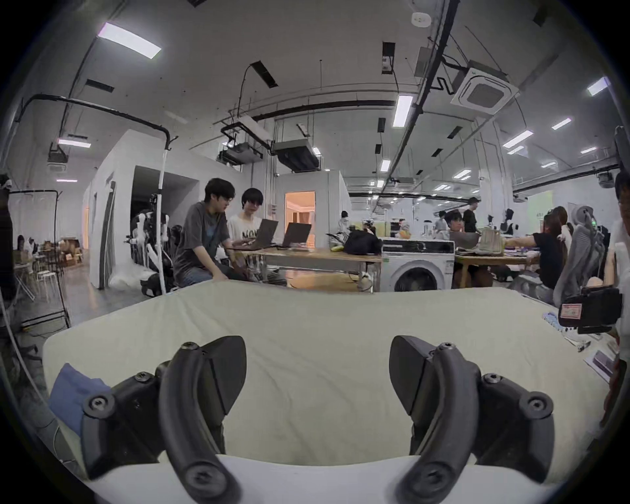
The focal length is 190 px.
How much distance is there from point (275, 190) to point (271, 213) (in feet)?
2.90

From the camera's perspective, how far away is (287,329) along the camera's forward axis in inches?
21.76

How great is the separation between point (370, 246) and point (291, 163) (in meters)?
5.27

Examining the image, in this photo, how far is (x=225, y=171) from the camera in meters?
5.07

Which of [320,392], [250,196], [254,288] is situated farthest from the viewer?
[250,196]

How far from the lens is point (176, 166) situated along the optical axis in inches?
134.16

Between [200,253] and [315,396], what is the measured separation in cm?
124.0

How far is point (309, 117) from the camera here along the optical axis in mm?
5349

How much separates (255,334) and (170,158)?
16.207ft

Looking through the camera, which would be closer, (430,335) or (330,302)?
(430,335)

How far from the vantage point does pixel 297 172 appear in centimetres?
630.3

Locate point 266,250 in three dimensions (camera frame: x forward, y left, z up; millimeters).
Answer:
(1288, 344, 16)

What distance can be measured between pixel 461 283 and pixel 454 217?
1069 mm

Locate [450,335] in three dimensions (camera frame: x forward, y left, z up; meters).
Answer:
(0.450, -0.422, -0.259)

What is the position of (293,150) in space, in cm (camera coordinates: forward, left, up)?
(483.8, 62.2, 295.6)

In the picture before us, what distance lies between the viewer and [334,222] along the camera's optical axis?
628.2 cm

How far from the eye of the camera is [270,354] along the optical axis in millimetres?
415

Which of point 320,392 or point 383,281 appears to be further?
point 383,281

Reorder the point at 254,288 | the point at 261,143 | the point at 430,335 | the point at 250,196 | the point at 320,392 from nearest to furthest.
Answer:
the point at 320,392 → the point at 430,335 → the point at 254,288 → the point at 250,196 → the point at 261,143

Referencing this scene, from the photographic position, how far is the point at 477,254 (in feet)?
3.62

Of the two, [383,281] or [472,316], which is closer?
[472,316]

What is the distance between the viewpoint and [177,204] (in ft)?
13.71

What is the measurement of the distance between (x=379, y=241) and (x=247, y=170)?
19.934ft
